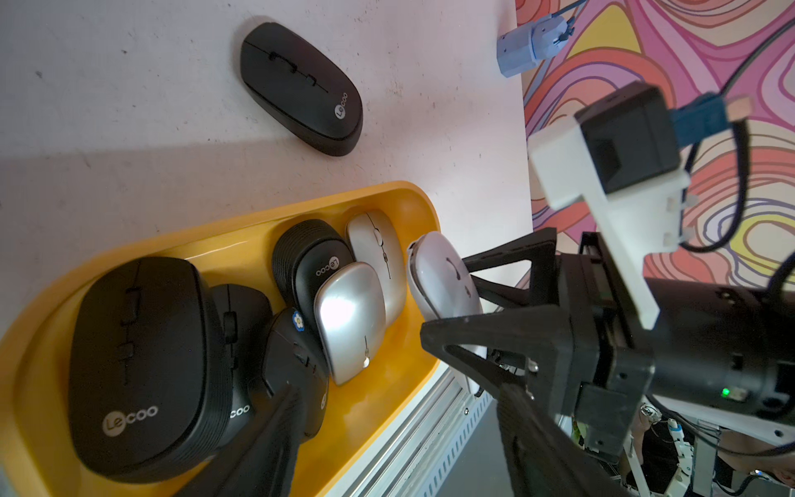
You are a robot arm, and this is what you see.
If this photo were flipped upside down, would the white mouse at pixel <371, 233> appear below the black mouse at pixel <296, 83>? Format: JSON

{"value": "no"}

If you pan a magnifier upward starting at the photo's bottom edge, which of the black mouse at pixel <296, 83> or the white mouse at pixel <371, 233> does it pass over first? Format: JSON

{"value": "the white mouse"}

